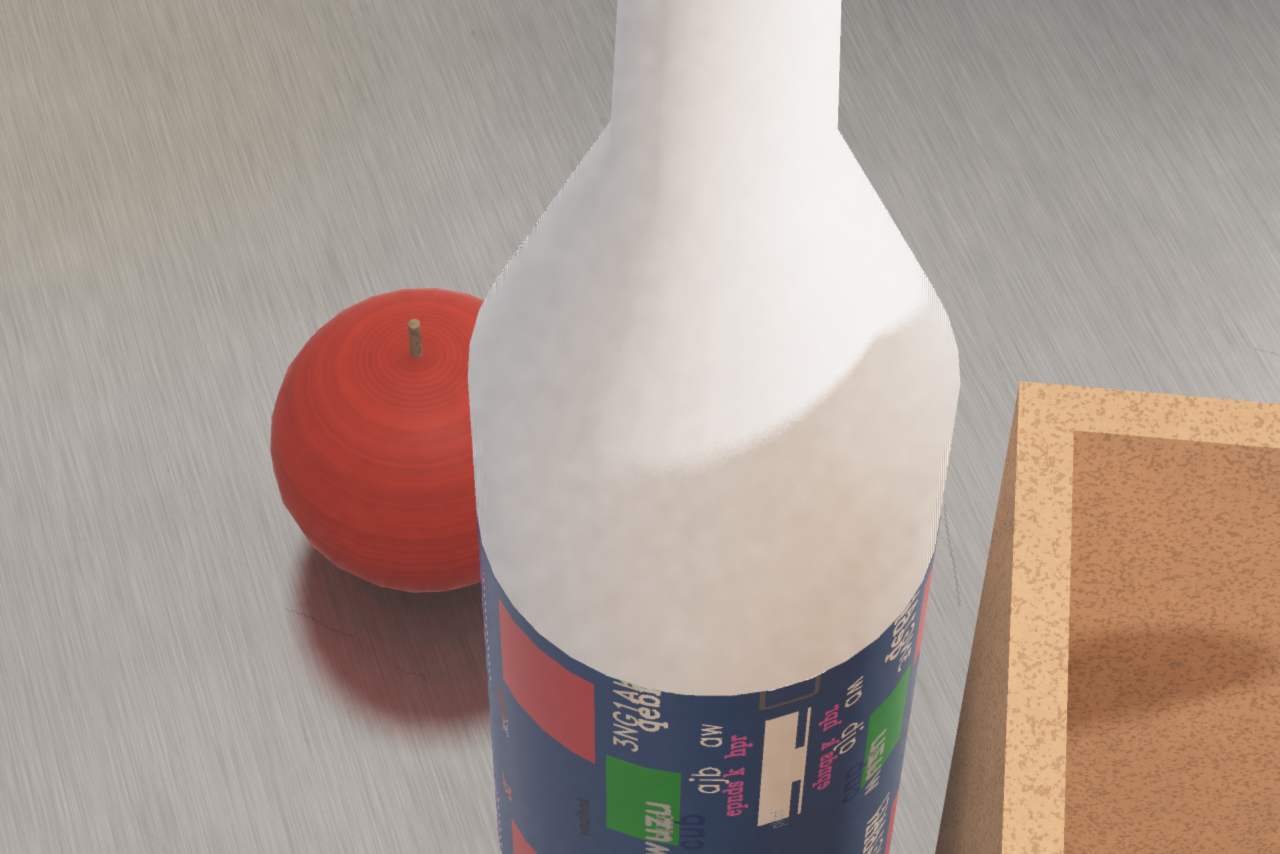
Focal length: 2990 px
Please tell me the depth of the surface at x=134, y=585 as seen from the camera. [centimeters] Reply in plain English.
In this image, the depth of the surface at x=134, y=585 is roughly 65.9cm.
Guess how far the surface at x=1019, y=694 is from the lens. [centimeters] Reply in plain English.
In camera coordinates, the surface at x=1019, y=694 has a depth of 38.7cm.
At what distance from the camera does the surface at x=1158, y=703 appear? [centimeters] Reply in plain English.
From where the picture was taken, the surface at x=1158, y=703 is about 46.7cm away.
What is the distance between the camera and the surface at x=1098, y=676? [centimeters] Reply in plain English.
The surface at x=1098, y=676 lies at roughly 46.2cm from the camera.
